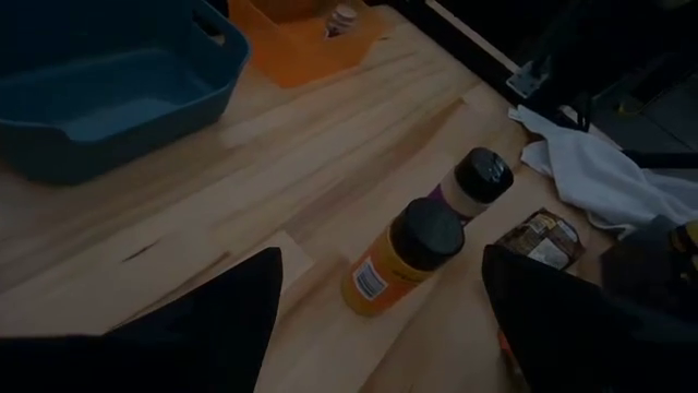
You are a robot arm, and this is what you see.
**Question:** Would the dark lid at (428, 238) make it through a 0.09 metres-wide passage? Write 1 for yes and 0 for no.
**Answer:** 1

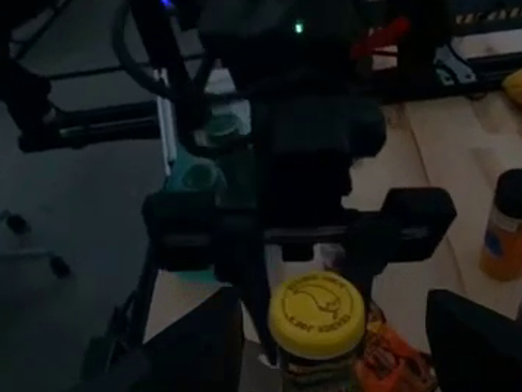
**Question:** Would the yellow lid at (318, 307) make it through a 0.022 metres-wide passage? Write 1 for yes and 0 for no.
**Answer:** 0

